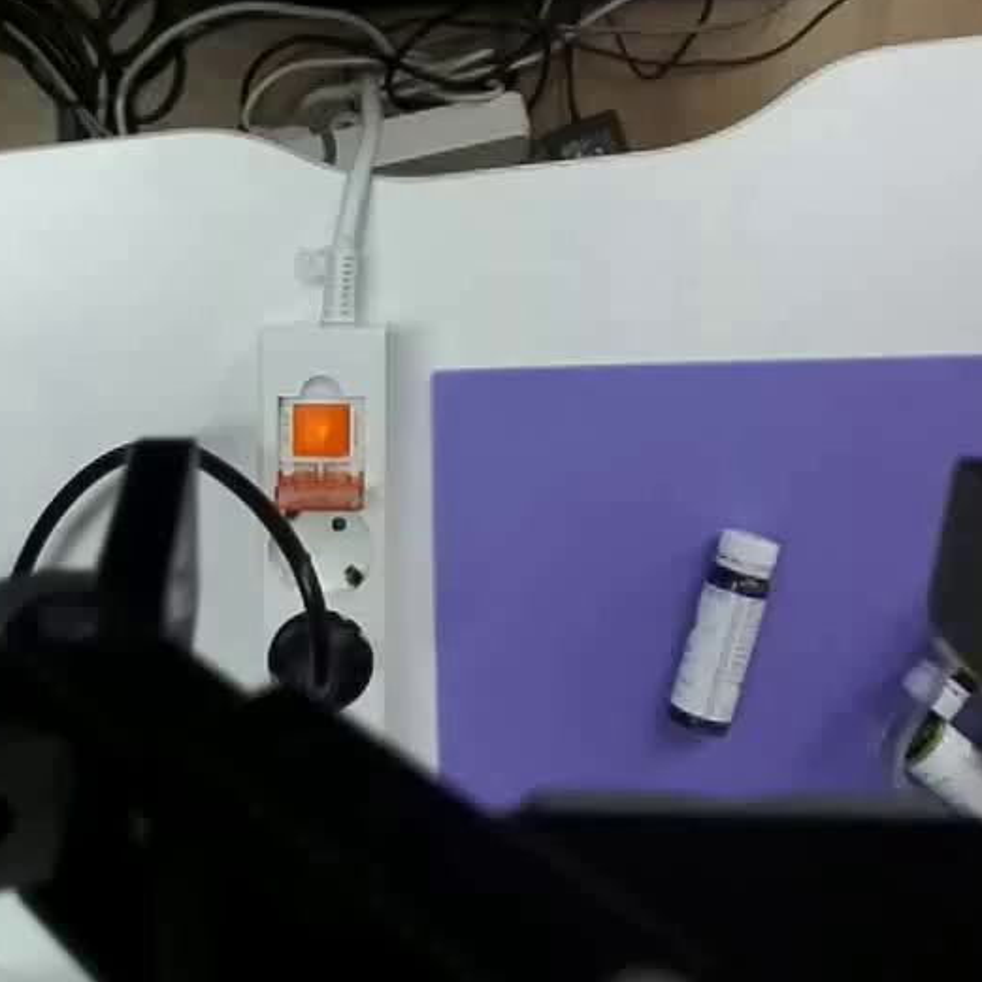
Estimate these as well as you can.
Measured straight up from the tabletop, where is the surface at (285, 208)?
0.0 cm

